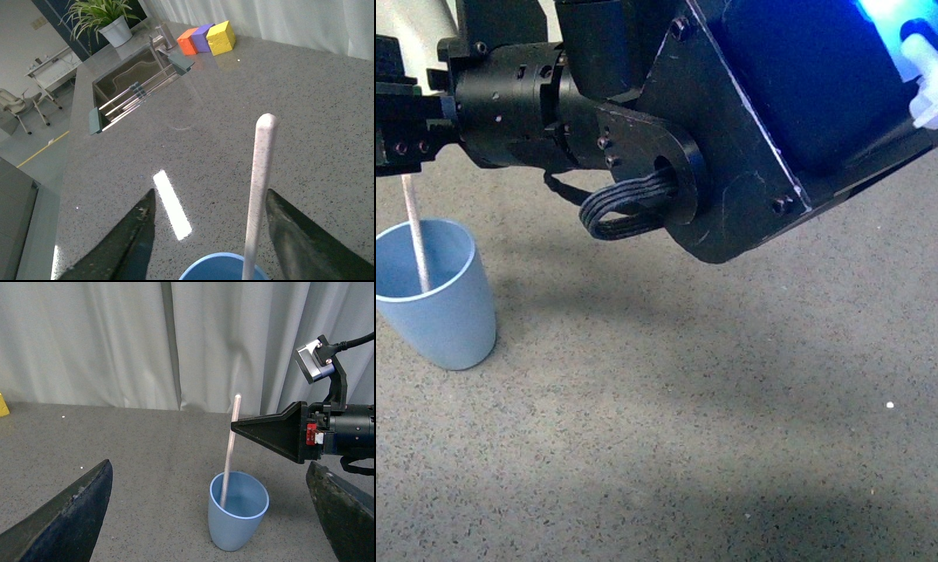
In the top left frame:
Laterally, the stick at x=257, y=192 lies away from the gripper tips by 19 millimeters right.
